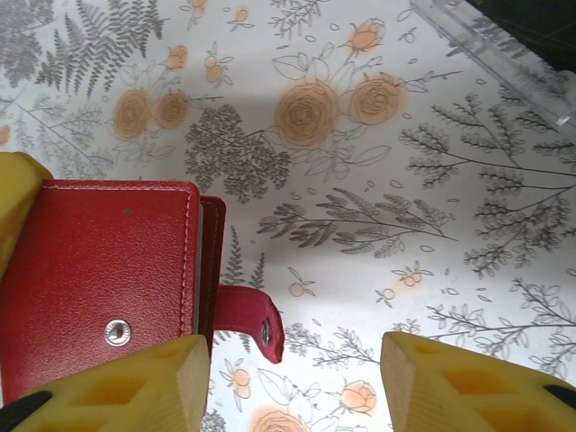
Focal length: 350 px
Operator: Seen from the wrist camera, if a straight sideways move brings the gripper against the red wallet, which side of the red wallet, right or left, stays untouched?
a) left
b) right
Robot: a) left
Operator: If the photo were flipped horizontally, which side would the red wallet be on, right or left?
a) left
b) right
Robot: b) right
Operator: If this image were rotated 180 degrees, which side of the gripper would the metal snap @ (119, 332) be on, right or left?
a) right
b) left
Robot: a) right
